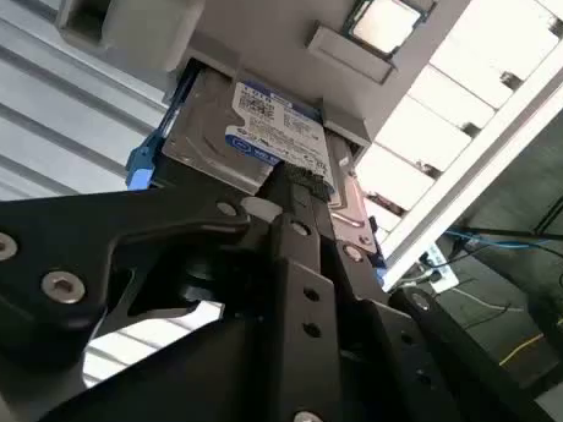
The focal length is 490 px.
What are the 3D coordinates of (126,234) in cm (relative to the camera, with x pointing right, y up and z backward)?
(-2.8, -0.4, -8.7)

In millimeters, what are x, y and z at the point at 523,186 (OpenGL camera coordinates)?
(644, 65, -1318)

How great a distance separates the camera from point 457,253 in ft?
4.572

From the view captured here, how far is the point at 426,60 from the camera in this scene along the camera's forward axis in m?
0.317

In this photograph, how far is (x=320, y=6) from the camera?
0.975ft

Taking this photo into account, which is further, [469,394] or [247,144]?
[247,144]

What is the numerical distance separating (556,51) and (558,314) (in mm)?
1429

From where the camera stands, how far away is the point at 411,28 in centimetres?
29.7

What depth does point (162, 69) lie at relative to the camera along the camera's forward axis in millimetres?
180

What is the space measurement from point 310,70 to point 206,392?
0.899 feet

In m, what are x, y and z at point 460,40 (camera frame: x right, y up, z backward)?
(0.115, 0.110, -0.319)

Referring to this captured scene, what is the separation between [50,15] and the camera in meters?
0.306

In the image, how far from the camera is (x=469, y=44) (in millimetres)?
320

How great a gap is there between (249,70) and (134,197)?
23.4cm

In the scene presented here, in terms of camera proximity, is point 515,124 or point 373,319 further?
point 515,124

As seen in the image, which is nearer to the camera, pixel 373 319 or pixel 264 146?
pixel 373 319

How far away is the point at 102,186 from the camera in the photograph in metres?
0.371

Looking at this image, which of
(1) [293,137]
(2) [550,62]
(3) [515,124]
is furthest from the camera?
(3) [515,124]

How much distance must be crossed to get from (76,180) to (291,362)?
338 millimetres

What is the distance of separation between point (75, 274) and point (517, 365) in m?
1.864

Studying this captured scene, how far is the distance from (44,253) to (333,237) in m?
0.080

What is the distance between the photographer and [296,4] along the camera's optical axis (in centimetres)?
29.6

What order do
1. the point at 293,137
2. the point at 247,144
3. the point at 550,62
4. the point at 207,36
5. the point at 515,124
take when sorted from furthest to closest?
1. the point at 515,124
2. the point at 550,62
3. the point at 207,36
4. the point at 293,137
5. the point at 247,144
